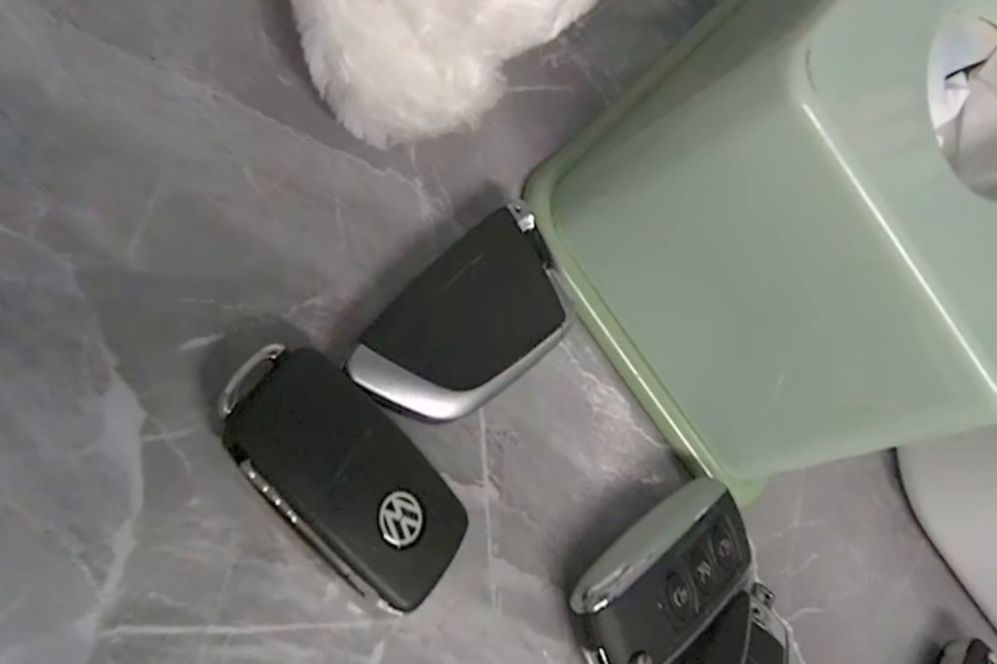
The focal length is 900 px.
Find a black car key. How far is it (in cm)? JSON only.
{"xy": [333, 462], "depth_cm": 21.3}
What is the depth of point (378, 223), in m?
0.257
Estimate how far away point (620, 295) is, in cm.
27.4
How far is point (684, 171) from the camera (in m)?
0.238
